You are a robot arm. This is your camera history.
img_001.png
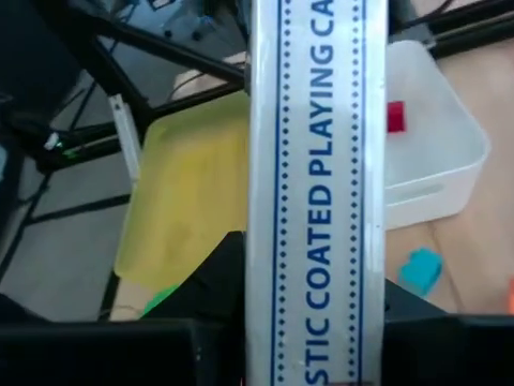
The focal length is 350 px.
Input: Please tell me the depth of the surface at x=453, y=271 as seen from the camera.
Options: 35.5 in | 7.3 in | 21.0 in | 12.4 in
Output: 12.4 in
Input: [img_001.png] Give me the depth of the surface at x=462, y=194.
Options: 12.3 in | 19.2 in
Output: 12.3 in
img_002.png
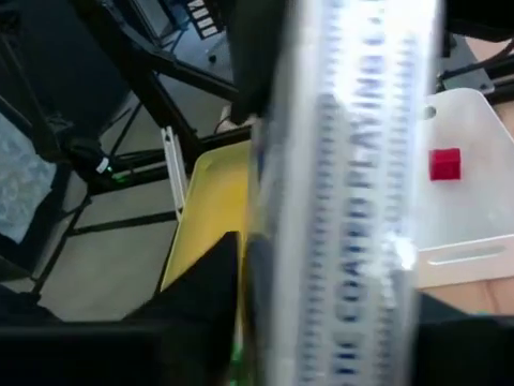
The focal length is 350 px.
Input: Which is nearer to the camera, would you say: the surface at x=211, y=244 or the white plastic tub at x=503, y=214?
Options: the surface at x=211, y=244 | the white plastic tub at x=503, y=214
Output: the white plastic tub at x=503, y=214
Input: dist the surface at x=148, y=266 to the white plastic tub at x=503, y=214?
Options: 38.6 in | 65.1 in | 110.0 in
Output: 65.1 in
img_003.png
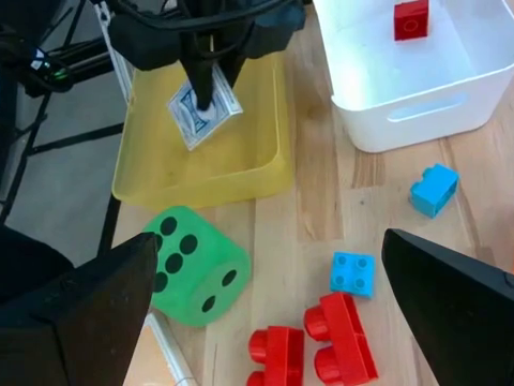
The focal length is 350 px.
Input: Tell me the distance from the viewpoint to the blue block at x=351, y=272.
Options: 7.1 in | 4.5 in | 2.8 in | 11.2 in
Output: 11.2 in
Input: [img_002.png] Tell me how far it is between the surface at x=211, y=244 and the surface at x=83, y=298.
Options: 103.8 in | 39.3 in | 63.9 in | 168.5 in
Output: 63.9 in
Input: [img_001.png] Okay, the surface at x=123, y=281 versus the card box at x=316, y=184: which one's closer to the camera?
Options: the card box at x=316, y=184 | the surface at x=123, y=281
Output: the card box at x=316, y=184
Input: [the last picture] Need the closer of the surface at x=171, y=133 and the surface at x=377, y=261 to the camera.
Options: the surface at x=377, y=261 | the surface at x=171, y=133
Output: the surface at x=377, y=261
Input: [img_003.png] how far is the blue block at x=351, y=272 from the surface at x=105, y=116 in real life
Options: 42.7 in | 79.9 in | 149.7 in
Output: 79.9 in
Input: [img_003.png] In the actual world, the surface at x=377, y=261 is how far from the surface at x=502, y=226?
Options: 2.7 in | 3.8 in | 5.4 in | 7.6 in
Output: 3.8 in
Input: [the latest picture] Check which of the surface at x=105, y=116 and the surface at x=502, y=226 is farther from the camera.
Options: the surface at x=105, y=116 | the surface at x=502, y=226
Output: the surface at x=105, y=116
